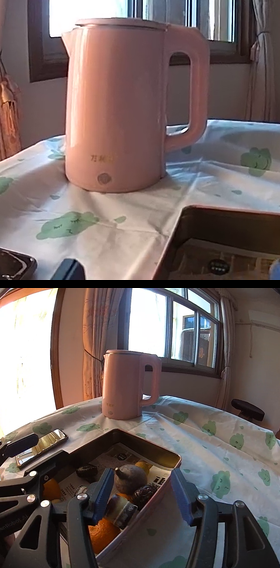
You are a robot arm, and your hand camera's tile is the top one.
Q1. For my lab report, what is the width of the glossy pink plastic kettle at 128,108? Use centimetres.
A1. 18.3 centimetres

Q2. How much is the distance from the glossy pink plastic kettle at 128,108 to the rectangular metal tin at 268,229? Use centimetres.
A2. 21.3 centimetres

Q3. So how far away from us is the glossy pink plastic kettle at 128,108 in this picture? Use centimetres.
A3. 36.5 centimetres

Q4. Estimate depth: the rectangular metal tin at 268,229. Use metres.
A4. 0.264 metres

